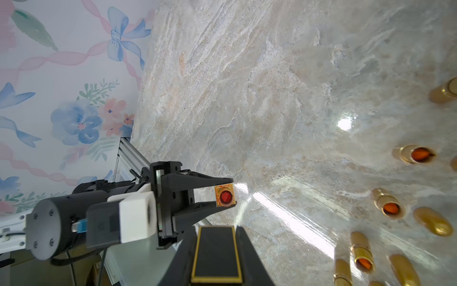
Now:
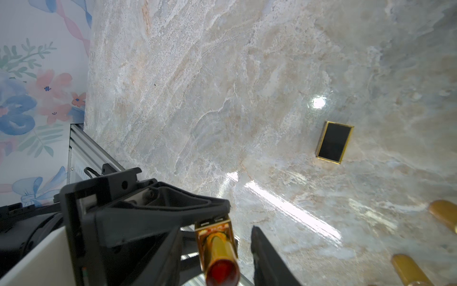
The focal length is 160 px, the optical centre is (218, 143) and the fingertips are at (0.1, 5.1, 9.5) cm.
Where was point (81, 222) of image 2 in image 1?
[157, 181]
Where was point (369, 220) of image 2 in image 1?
[332, 205]
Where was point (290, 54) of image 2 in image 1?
[275, 88]
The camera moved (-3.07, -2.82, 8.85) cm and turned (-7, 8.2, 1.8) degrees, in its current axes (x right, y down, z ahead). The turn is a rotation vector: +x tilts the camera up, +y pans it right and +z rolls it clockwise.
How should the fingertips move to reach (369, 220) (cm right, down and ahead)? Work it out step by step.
Same point in image 1: (332, 205)
Lens distortion: small
With the camera's turn undone = (332, 205) rotated by (7, -8.2, -1.8) degrees = (299, 177)
Parallax in x = 299 − 369 = -70 px
Pixels from centre = 299 − 218 = 81 px
Depth = (focal length × move right − pixels from centre × move ahead) / parallax = (160 × (-3.07) − 81 × 8.85) / (-70) = (-491.2 − 716.85) / (-70) = -1208.05 / (-70) = 17.3 cm
Right of the camera ≈ 16.4 cm
Down from the camera ≈ 7.8 cm
From the fingertips = (right, down, depth) − fingertips = (16.4, 7.8, 17.3) − (0.1, 5.1, 9.5) = (16.3, 2.7, 7.8) cm
Between the fingers? no
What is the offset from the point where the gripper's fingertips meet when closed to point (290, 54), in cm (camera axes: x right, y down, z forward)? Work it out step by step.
Same point in image 1: (275, 88)
Lens distortion: small
With the camera's turn undone = (275, 88) rotated by (7, -8.2, -1.8) degrees = (250, 66)
Parallax in x = 250 − 290 = -40 px
Pixels from centre = 250 − 218 = 32 px
Depth = (focal length × move right − pixels from centre × move ahead) / parallax = (160 × (-3.07) − 32 × 8.85) / (-40) = (-491.2 − 283.2) / (-40) = -774.4 / (-40) = 19.4 cm
Right of the camera ≈ 8.8 cm
Down from the camera ≈ -10.0 cm
From the fingertips = (right, down, depth) − fingertips = (8.8, -10.0, 19.4) − (0.1, 5.1, 9.5) = (8.7, -15.1, 9.9) cm
Between the fingers? no
